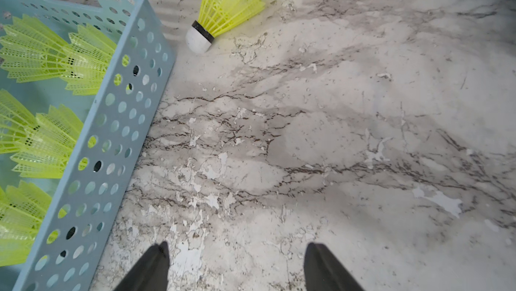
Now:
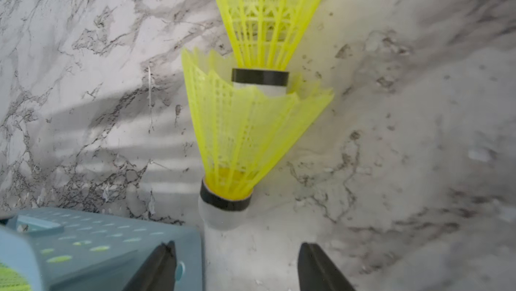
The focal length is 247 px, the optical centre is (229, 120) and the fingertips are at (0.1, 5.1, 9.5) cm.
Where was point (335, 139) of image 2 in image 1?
[257, 33]
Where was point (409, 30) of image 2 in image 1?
[298, 4]
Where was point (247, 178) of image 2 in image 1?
[218, 23]
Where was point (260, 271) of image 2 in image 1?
[202, 79]
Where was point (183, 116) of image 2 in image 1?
[185, 2]
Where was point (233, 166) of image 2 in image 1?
[218, 10]
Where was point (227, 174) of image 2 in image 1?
[212, 15]
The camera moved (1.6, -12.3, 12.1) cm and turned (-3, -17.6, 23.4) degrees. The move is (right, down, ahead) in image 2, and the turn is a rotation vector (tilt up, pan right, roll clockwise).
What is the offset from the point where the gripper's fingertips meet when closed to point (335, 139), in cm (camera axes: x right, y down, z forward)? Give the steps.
Same point in image 1: (257, 33)
Lens distortion: small, but non-square pixels can throw off triangulation
Depth by eye ≈ 11.2 cm
Right of the camera = (x − centre x) × depth / focal length = (335 − 229) × 11.2 / 247 = 4.8 cm
Down from the camera = (y − centre y) × depth / focal length = (139 − 120) × 11.2 / 247 = 0.9 cm
Offset = (right, down, depth) − fingertips = (4.8, 0.9, 11.2) − (0.1, 5.1, 9.5) = (4.7, -4.2, 1.7) cm
If I closed now, would that point be between the fingertips? no
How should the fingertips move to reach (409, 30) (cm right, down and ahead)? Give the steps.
Same point in image 1: (298, 4)
Lens distortion: small, but non-square pixels can throw off triangulation
Depth by eye ≈ 10.1 cm
Right of the camera ≈ 7.4 cm
Down from the camera ≈ -3.4 cm
Offset = (right, down, depth) − fingertips = (7.4, -3.4, 10.1) − (0.1, 5.1, 9.5) = (7.3, -8.5, 0.6) cm
If I closed now, would that point be between the fingertips? no
